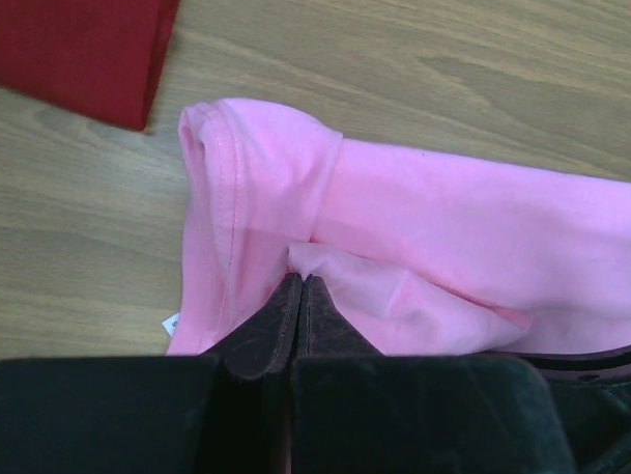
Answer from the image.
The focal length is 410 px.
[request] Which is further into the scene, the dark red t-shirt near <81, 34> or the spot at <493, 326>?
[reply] The spot at <493, 326>.
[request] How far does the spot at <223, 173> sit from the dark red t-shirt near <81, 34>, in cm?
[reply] 8.7 cm.
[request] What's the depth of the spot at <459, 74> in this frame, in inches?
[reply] 9.3 in.
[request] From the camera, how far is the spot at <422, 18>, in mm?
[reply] 229 mm.
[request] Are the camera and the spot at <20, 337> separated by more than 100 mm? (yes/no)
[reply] Yes.
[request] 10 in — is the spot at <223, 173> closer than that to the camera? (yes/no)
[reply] Yes.
